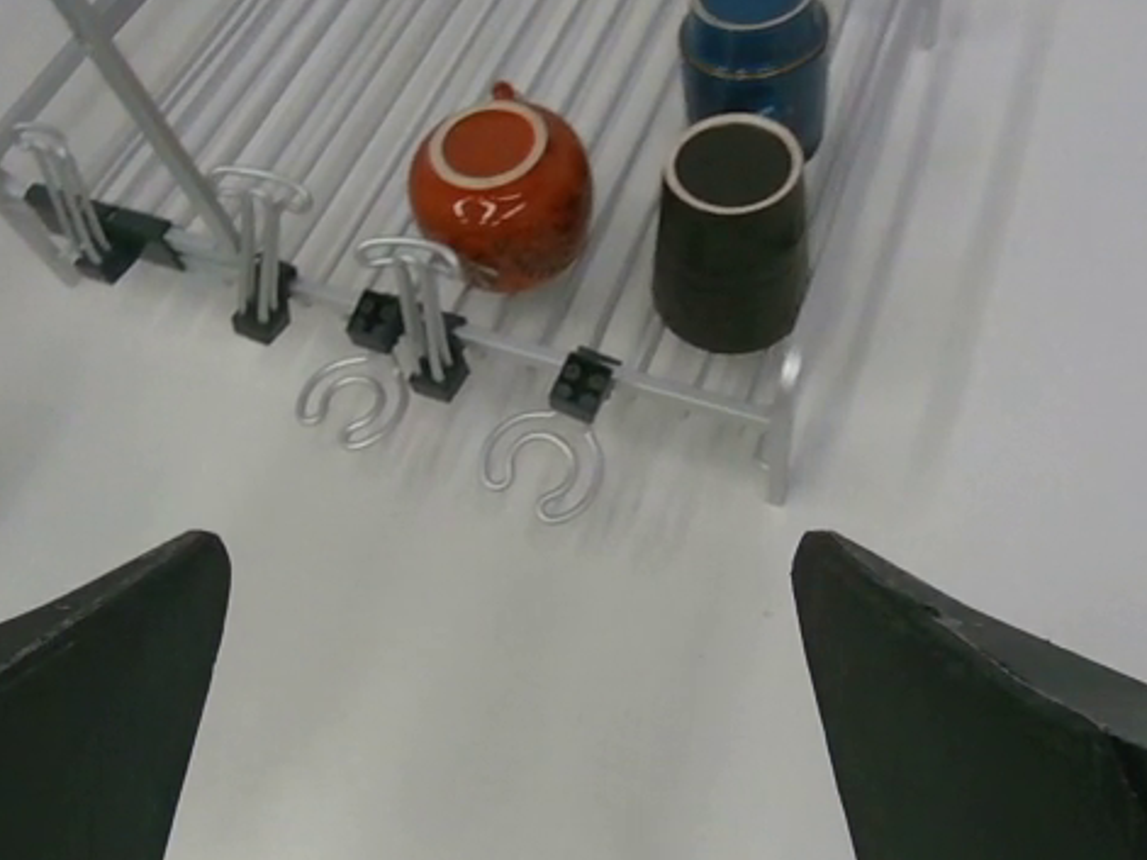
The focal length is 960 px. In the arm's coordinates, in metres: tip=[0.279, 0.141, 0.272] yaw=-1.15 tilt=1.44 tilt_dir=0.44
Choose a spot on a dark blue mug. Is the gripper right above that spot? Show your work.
Dark blue mug: at (758, 25)
Spot straight below the gripper: (615, 832)
Offset right in the picture ≈ 0.081 m
Offset up in the picture ≈ 0.276 m
Picture right, in the arm's axes = (cos(yaw), sin(yaw)) = (cos(-1.15), sin(-1.15)) = (0.408, -0.913)
Picture up, in the arm's axes = (-sin(yaw), cos(yaw)) = (0.913, 0.408)
Move = offset right × picture right + offset up × picture up = 0.081 × (0.408, -0.913) + 0.276 × (0.913, 0.408) = (0.285, 0.039) m
New position = tip + move = (0.279, 0.141) + (0.285, 0.039) = (0.564, 0.180) m
Distance to move = √(0.285² + 0.039²) = 0.288 m
Lined up (within 0.02 m)? 0.288 ≥ 0.02, so no
